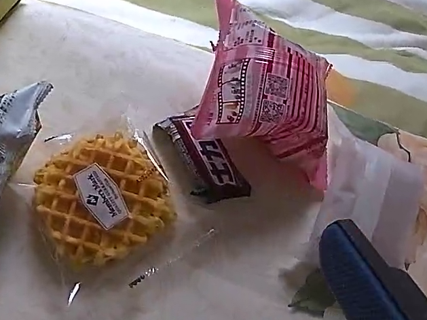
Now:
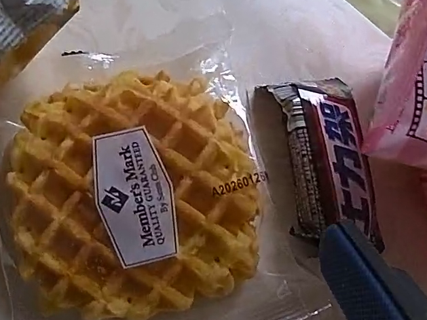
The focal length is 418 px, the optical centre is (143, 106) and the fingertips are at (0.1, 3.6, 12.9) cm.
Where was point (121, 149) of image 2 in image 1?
[88, 176]
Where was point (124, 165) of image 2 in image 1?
[92, 183]
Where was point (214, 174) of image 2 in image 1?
[135, 174]
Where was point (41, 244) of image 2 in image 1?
[63, 232]
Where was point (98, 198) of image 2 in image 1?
[84, 202]
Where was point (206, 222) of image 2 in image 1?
[138, 197]
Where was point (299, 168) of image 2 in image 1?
[183, 159]
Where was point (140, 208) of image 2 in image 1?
[105, 200]
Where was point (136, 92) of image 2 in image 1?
[87, 148]
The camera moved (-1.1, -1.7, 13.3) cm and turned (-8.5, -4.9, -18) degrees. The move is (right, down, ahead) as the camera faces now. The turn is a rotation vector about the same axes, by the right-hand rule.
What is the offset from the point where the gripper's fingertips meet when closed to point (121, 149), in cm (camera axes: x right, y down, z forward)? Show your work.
Match in image 1: (88, 176)
Lens distortion: small
With the camera's turn undone = (88, 176) rotated by (8.5, 4.9, 18) degrees = (115, 100)
Disparity in y = 100 - 149 = -49 px
Pixels from centre = 100 - 106 = -6 px
Depth = (focal length * move down - pixels from centre * move ahead) / disparity = (418 * (-1.7) - (-6) * 13.3) / (-49) = (-710.6 - (-79.8)) / (-49) = -630.8 / (-49) = 12.9 cm
Right of the camera = (x - centre x) * depth / focal length = (121 - 143) * 12.9 / 418 = -0.7 cm
Down from the camera = (y - centre y) * depth / focal length = (149 - 106) * 12.9 / 418 = 1.3 cm
Offset = (right, down, depth) - fingertips = (-0.7, 1.3, 12.9) - (0.1, 3.6, 12.9) = (-0.8, -2.3, 0.0) cm
Is that point where the fingertips would close? no
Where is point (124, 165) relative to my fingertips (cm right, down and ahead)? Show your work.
Match in image 1: (92, 183)
Lens distortion: small
With the camera's turn undone = (92, 183) rotated by (8.5, 4.9, 18) degrees = (117, 107)
Disparity in y = 107 - 165 = -58 px
Pixels from centre = 107 - 106 = 1 px
Depth = (focal length * move down - pixels from centre * move ahead) / disparity = (418 * (-1.7) - 1 * 13.3) / (-58) = (-710.6 - 13.3) / (-58) = -723.9 / (-58) = 12.5 cm
Right of the camera = (x - centre x) * depth / focal length = (124 - 143) * 12.5 / 418 = -0.6 cm
Down from the camera = (y - centre y) * depth / focal length = (165 - 106) * 12.5 / 418 = 1.8 cm
Offset = (right, down, depth) - fingertips = (-0.6, 1.8, 12.5) - (0.1, 3.6, 12.9) = (-0.7, -1.8, -0.4) cm
Is that point where the fingertips would close? no
